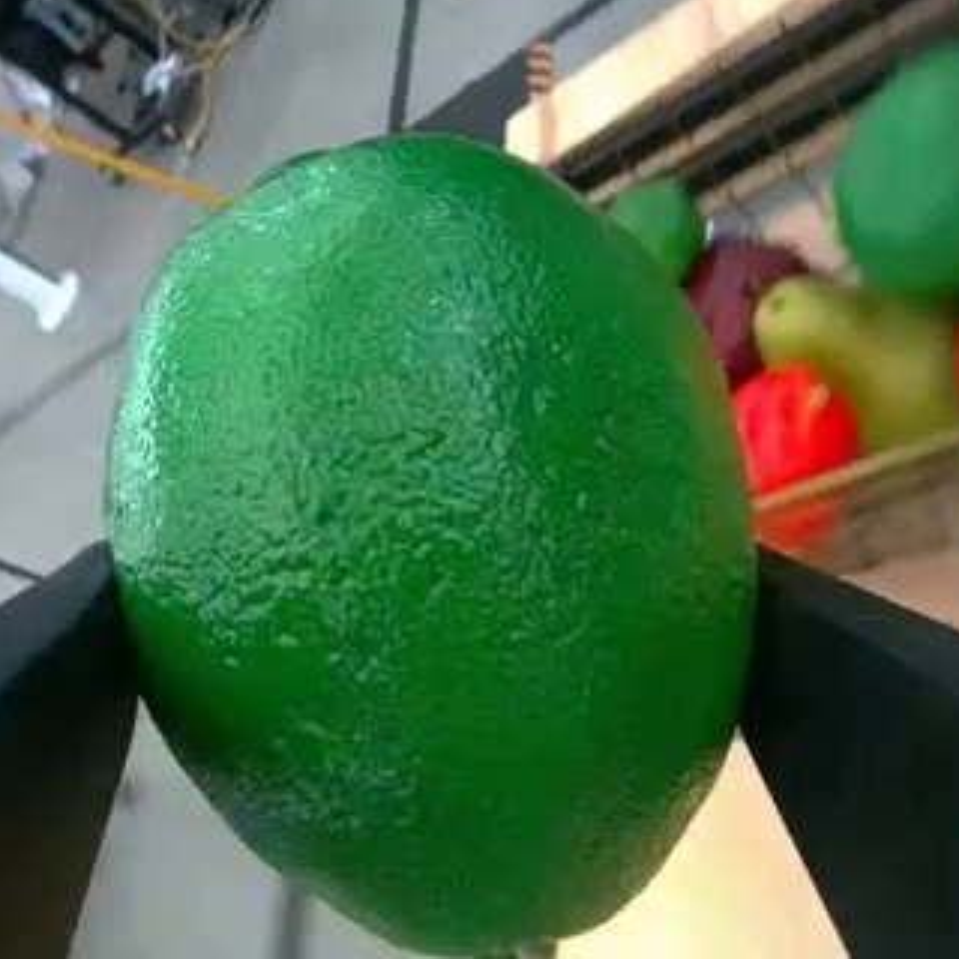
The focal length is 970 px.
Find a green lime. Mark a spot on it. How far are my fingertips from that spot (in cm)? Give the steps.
Where the fingertips would meet: pixel (426, 598), depth ≈ 11.0 cm
Green lime: pixel (427, 537), depth ≈ 8.1 cm
Ahead = object depth - fingertip depth = 8.1 - 11.0 = -2.9 cm
Right of the fingertips ≈ -0.3 cm
Down from the fingertips ≈ -1.0 cm
Total distance = √(ahead² + right² + down²) = √((-2.9)² + (-0.3)² + (-1.0)²) = 3.1 cm
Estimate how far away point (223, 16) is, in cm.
457.7
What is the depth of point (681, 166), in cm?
55.5
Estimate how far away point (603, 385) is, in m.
0.08
